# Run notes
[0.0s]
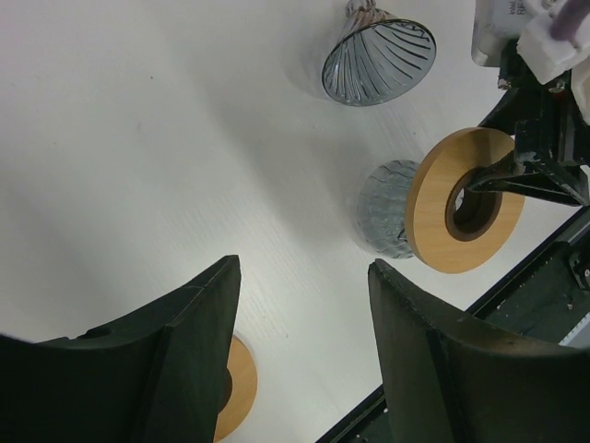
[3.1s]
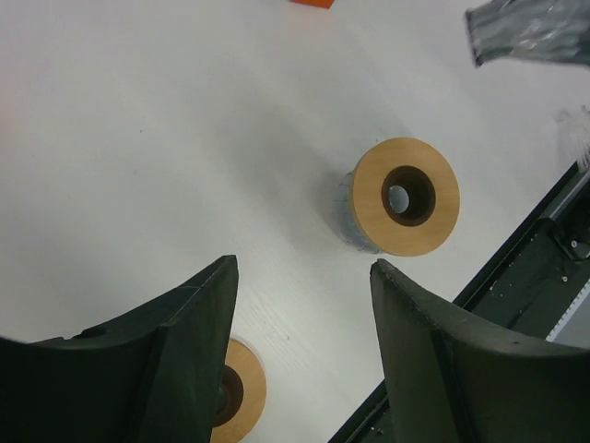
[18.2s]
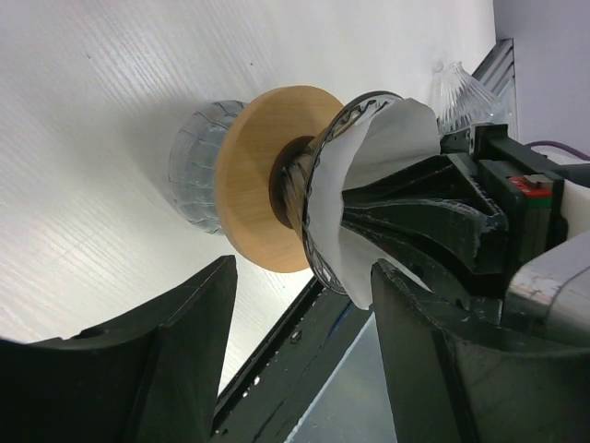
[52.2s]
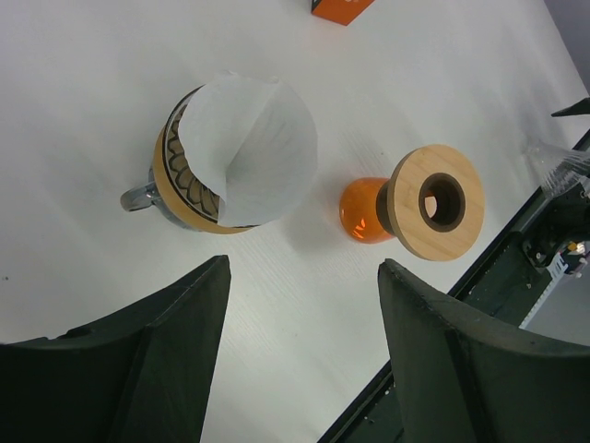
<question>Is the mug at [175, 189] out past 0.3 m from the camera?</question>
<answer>No.</answer>
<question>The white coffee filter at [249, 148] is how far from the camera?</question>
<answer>Around 0.310 m.</answer>
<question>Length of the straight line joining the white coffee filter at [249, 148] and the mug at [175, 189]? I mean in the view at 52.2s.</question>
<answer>Around 0.084 m.</answer>
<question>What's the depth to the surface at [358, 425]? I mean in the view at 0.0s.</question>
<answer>Around 0.422 m.</answer>
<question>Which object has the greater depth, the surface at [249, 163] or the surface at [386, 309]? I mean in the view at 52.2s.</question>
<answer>The surface at [249, 163].</answer>
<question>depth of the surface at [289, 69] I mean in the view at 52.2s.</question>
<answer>Around 0.458 m.</answer>
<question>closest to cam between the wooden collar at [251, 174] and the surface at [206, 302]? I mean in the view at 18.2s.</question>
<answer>The surface at [206, 302].</answer>
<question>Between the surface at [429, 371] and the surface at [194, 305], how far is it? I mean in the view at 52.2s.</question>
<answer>Around 0.066 m.</answer>
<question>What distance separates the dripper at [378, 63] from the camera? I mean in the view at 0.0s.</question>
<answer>Around 0.399 m.</answer>
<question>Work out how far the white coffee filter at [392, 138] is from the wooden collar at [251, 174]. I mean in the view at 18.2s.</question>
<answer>Around 0.080 m.</answer>
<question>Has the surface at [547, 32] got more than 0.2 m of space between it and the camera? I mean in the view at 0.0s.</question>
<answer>No.</answer>
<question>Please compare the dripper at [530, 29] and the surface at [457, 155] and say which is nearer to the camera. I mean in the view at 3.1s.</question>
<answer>The dripper at [530, 29].</answer>
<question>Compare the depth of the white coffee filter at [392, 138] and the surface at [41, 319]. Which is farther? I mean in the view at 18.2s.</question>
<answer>The surface at [41, 319].</answer>
